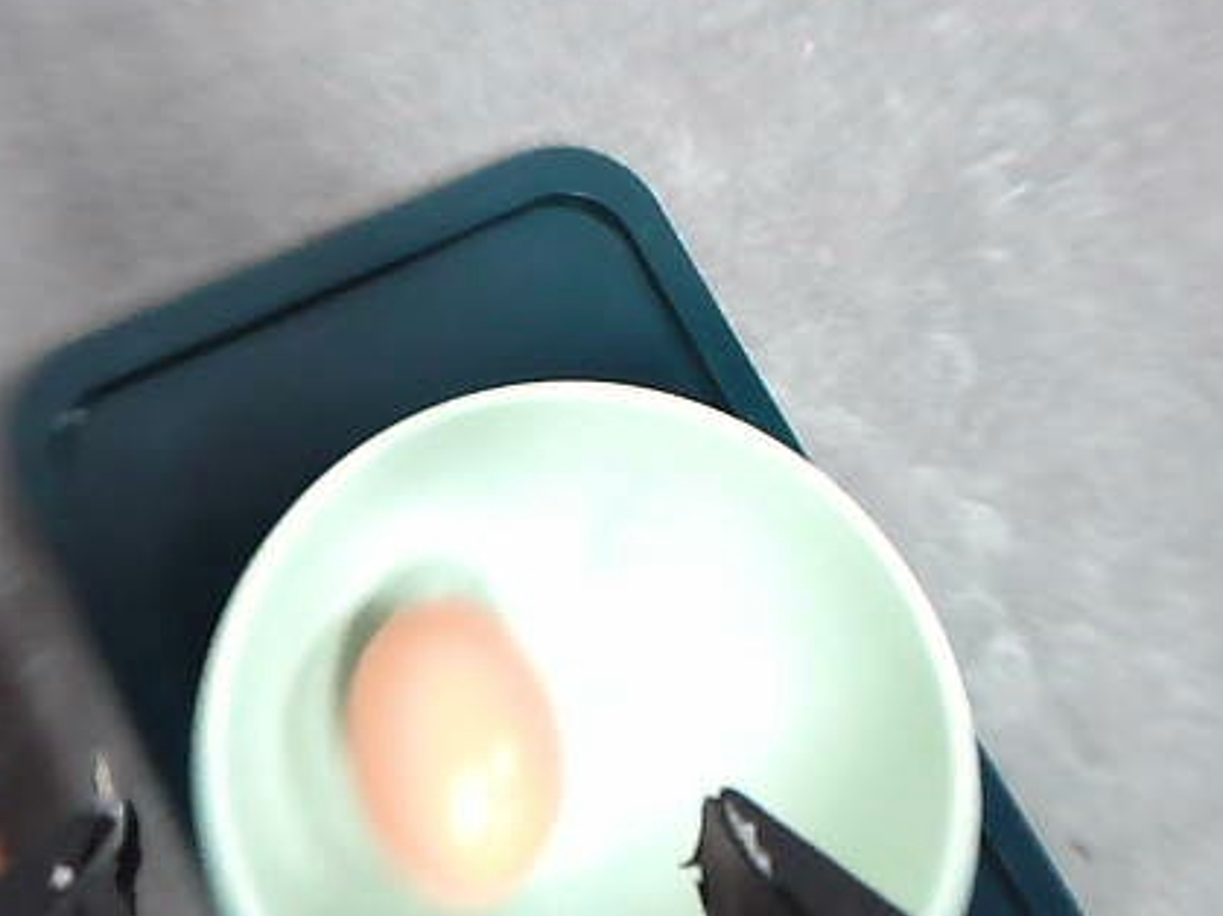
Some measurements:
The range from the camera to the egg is 282 millimeters.
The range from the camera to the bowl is 282 millimeters.
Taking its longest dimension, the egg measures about 64 millimeters.
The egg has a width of 46 millimeters.
